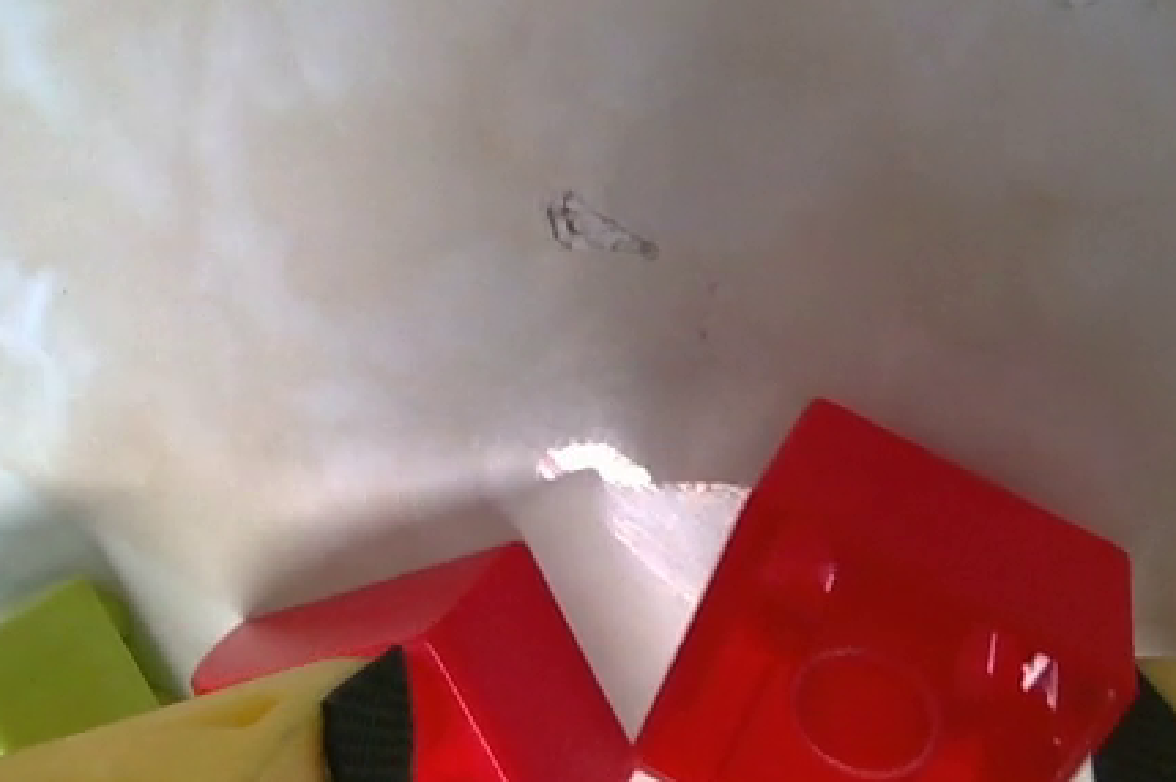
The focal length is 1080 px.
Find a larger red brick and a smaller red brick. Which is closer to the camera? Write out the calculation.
Larger red brick: at (892, 734), depth ≈ 8.8 cm
Smaller red brick: at (496, 706), depth ≈ 11.0 cm
Comparison: 8.8 < 11.0
Closer: larger red brick
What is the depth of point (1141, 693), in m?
0.08
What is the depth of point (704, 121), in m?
0.10
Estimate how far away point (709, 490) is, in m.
0.11
